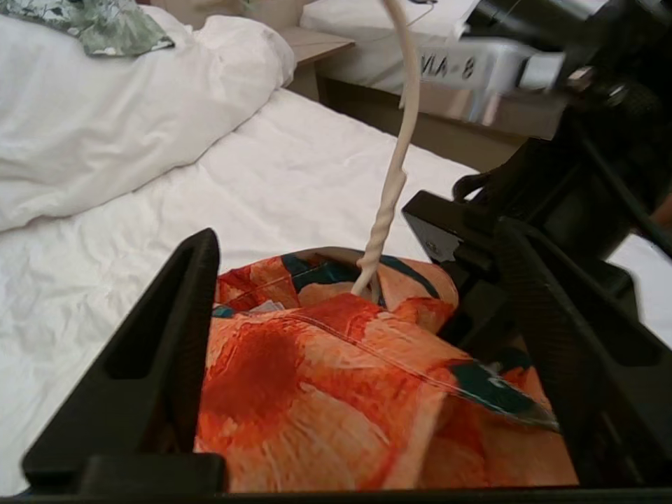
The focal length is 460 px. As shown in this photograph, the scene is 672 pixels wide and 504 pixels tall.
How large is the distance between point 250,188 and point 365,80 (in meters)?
0.98

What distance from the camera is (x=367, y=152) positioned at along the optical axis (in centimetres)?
85.0

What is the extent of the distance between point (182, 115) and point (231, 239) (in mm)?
366

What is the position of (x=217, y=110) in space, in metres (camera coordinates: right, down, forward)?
(-0.262, -0.310, 0.976)

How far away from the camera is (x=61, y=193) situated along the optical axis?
2.670 ft

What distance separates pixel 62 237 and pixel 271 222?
0.40m

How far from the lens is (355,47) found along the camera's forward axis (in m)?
1.59

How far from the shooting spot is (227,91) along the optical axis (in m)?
1.01

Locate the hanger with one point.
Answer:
(390, 190)

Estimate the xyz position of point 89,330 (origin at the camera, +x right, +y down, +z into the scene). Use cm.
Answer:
(-33.6, 10.7, 59.4)

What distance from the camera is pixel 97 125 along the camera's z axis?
0.82 m

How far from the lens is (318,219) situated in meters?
0.70

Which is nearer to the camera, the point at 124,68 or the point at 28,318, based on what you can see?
the point at 28,318

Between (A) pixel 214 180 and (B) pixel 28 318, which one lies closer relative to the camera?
(B) pixel 28 318

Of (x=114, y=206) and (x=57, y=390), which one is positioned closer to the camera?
(x=57, y=390)

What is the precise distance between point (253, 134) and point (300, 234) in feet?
1.39

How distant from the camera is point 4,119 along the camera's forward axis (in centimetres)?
75.7

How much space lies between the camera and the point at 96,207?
85.3 cm
